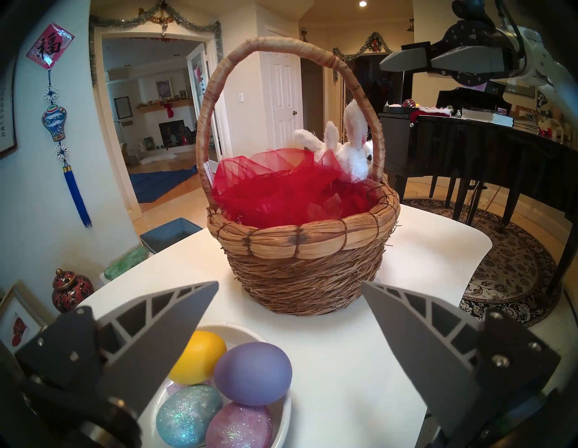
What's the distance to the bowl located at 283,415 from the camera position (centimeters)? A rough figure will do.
13 centimeters
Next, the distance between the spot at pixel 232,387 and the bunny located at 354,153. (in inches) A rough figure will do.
11 inches
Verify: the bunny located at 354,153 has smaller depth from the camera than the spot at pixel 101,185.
yes
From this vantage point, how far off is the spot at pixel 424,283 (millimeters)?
288 millimeters
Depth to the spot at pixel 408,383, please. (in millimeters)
179 millimeters
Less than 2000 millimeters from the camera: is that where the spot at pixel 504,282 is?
yes
